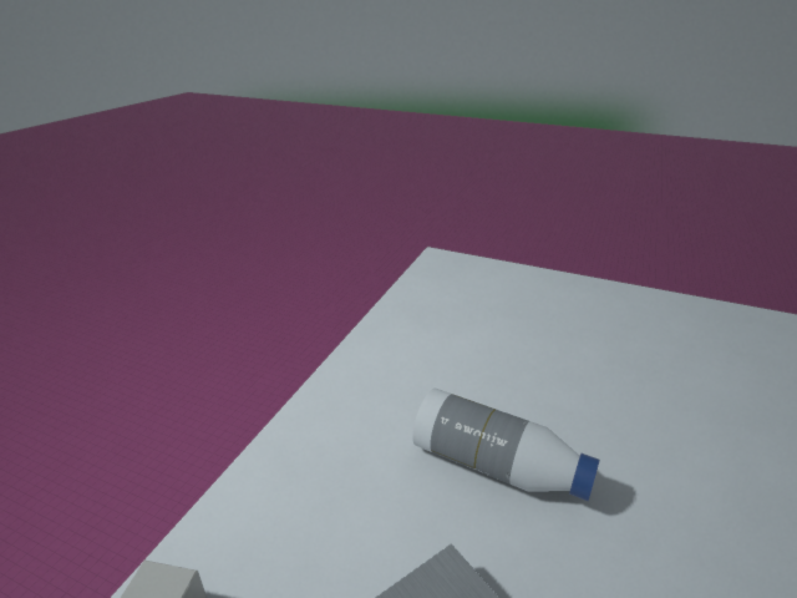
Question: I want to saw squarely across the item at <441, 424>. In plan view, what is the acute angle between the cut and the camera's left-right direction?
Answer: approximately 61 degrees

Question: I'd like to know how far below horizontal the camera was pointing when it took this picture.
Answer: approximately 31 degrees

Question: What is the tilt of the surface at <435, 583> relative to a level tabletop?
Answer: approximately 0 degrees

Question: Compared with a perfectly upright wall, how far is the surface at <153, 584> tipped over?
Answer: approximately 90 degrees

